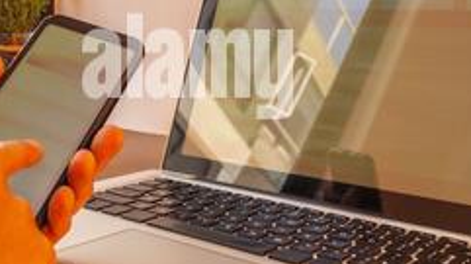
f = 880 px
<question>Depth of the laptop from the viewer? Measure in cm. A rough figure will do. Number only.</question>
<answer>64</answer>
<question>Is the smartphone's width under 3.6 cm? Yes or no?</question>
<answer>No.</answer>
